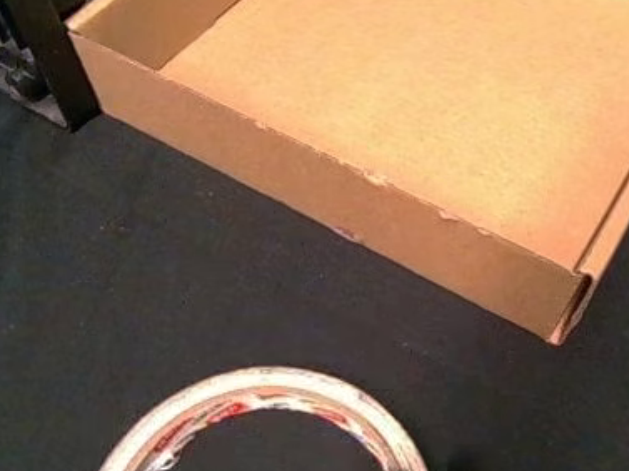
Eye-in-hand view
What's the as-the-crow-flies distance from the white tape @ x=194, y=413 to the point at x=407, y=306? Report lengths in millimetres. 74
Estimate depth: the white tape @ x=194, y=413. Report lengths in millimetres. 190
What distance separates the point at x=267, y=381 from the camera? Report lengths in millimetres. 192
